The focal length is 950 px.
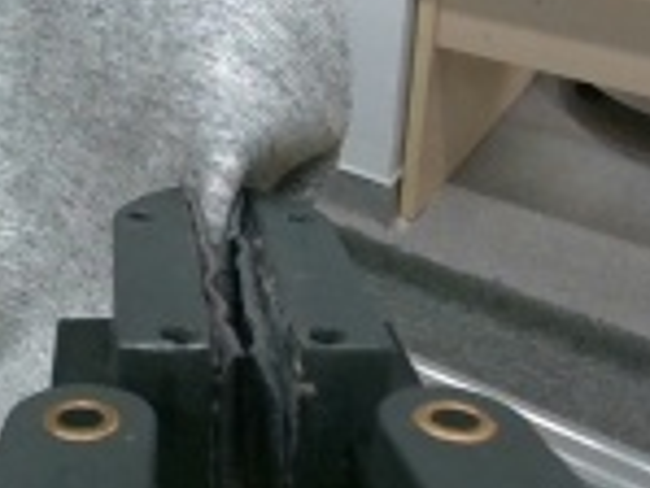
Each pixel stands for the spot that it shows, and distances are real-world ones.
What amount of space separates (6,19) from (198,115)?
0.162ft

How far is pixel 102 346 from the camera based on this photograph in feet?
0.291

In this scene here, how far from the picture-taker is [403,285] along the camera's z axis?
1492mm

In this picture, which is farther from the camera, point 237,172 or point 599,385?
point 599,385

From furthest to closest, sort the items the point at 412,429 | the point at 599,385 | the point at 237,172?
the point at 599,385
the point at 237,172
the point at 412,429

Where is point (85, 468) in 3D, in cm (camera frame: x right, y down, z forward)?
(-1.6, 1.5, 6.3)

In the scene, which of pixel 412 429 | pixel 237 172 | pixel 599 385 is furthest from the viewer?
pixel 599 385

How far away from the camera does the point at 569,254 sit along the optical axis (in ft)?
5.115

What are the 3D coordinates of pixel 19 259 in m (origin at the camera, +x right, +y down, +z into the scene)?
(-0.047, 0.002, 0.141)

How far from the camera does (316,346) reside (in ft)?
0.256

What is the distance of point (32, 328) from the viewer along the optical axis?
0.140m

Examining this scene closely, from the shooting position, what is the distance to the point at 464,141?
1714mm

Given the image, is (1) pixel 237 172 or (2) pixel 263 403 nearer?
(2) pixel 263 403

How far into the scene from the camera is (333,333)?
0.081 metres

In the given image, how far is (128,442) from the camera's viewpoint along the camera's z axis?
2.61 inches

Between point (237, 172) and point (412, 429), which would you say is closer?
point (412, 429)

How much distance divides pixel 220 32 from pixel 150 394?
0.203 ft

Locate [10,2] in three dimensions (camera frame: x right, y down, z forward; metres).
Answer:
(-0.051, -0.040, 0.148)

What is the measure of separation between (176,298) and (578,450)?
1244 mm

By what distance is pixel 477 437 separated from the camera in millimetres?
71

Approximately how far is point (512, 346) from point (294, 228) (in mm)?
1335

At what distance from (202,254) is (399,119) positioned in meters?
1.423
